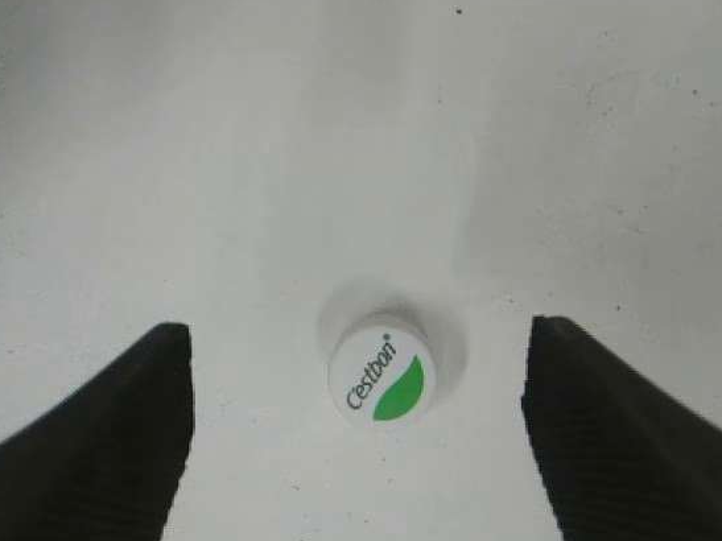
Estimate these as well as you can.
viewer distance to the cap (cm): 18
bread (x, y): not in frame
